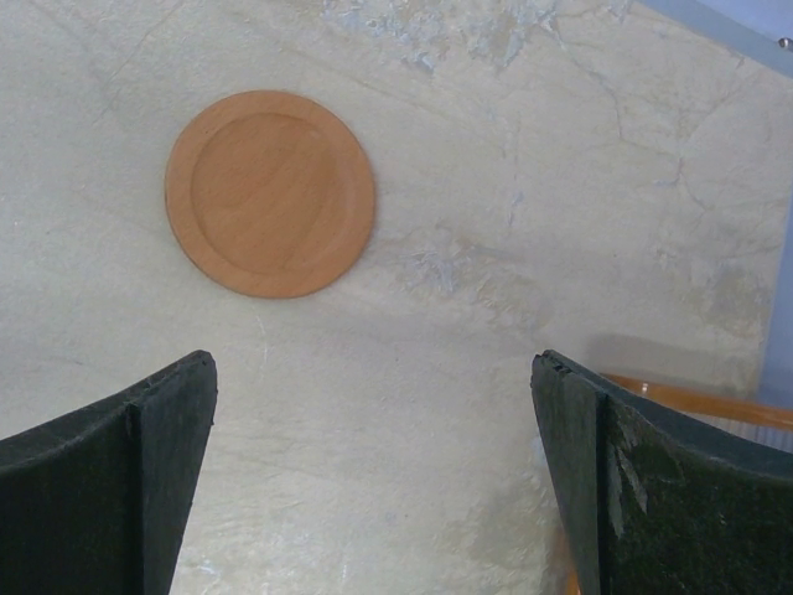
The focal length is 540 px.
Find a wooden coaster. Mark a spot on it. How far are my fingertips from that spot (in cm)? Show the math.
Where the fingertips would meet: at (373, 361), depth ≈ 15.0 cm
Wooden coaster: at (269, 176), depth ≈ 23.2 cm
Forward = object depth - fingertip depth = 23.2 - 15.0 = 8.2 cm
Right of the fingertips ≈ -4.6 cm
Down from the fingertips ≈ -7.1 cm
Straight-line distance = √(forward² + right² + down²) = √(8.2² + (-4.6)² + (-7.1)²) = 11.8 cm
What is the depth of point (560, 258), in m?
0.288
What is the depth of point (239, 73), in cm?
23.2
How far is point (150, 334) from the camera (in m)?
0.224
